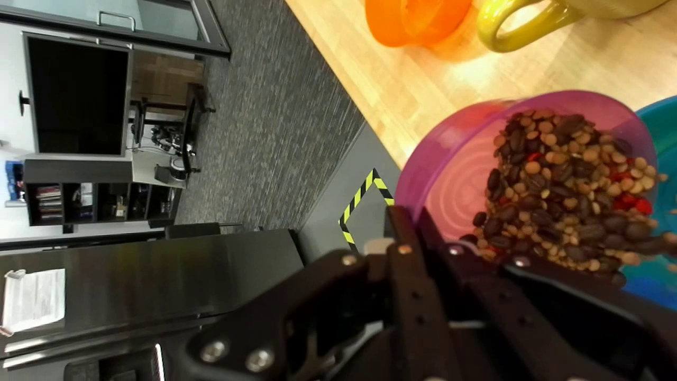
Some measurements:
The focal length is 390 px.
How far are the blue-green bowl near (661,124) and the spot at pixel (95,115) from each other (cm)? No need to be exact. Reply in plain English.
From the blue-green bowl near (661,124) to the spot at pixel (95,115) it is 443 cm.

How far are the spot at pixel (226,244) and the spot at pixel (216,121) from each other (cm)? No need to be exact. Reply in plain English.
From the spot at pixel (226,244) to the spot at pixel (216,121) it is 219 cm.

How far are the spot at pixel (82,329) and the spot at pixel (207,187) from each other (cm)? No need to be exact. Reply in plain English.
From the spot at pixel (82,329) to the spot at pixel (207,187) it is 297 cm.

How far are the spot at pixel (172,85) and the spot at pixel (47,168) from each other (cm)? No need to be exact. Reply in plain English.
From the spot at pixel (172,85) to the spot at pixel (47,168) it is 147 cm.

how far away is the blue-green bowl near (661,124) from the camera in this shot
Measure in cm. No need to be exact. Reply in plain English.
From the viewpoint of this photo, the blue-green bowl near (661,124) is 23 cm away.

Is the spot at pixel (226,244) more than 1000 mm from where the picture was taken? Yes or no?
Yes.

